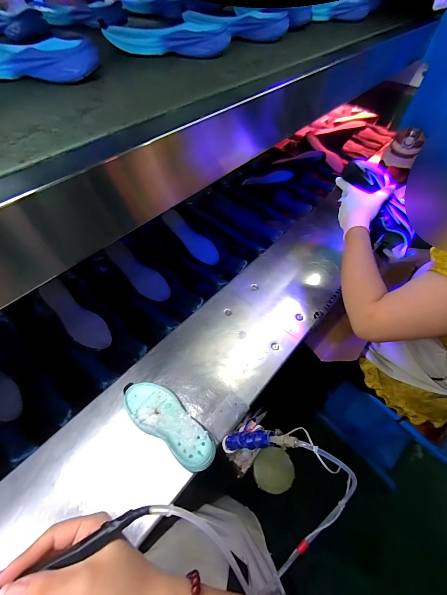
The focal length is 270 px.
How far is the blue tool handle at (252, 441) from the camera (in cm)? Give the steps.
Endpoints: (225, 439), (273, 435)
True size ≈ 7.7 cm
Size in pixels = √((273 − 225)² + (439 − 435)²) = 48 px
Distance = focal length × true size ÷ size in pixels = 270 × 7.7 ÷ 48 = 43.3 cm
